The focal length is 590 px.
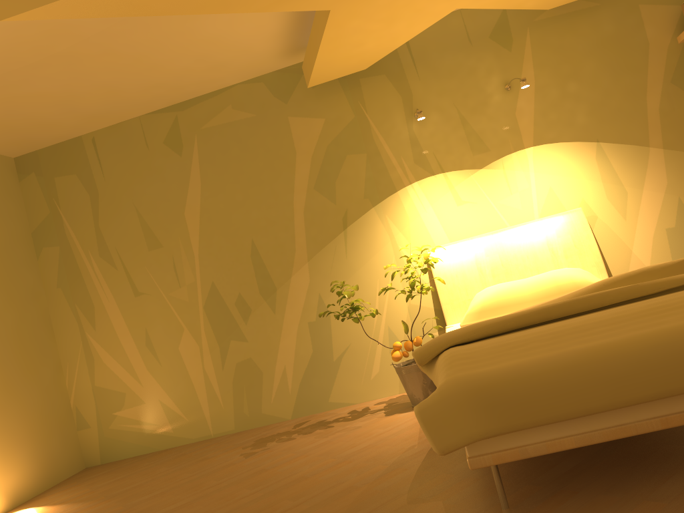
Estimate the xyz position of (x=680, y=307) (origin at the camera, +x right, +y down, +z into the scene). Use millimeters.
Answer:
(1087, 164, 1902)

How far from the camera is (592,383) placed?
1.58 meters

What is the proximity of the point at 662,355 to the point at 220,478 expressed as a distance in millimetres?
2252

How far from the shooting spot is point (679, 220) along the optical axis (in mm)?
3741

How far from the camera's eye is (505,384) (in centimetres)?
163

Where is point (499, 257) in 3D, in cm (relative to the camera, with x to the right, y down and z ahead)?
(101, 1, 378)

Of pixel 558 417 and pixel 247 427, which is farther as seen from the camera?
pixel 247 427

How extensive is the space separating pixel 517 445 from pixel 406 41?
8.95 feet

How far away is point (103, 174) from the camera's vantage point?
14.4ft

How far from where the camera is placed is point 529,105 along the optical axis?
3906 millimetres

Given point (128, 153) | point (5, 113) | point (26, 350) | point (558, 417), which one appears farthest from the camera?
point (128, 153)

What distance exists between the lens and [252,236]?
4.20 meters

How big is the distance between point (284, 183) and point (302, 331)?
3.43ft

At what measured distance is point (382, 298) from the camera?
404cm

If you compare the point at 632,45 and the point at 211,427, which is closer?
the point at 632,45

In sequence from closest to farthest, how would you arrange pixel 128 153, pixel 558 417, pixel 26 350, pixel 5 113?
1. pixel 558 417
2. pixel 5 113
3. pixel 26 350
4. pixel 128 153

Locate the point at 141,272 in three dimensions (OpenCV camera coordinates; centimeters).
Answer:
(-146, 12, 433)

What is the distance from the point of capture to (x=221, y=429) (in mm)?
4206

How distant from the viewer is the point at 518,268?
3730mm

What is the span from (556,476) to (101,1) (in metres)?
2.48

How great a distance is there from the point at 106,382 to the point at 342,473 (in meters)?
2.49

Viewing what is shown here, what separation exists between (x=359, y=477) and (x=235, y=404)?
194 cm

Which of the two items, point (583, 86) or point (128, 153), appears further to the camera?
point (128, 153)
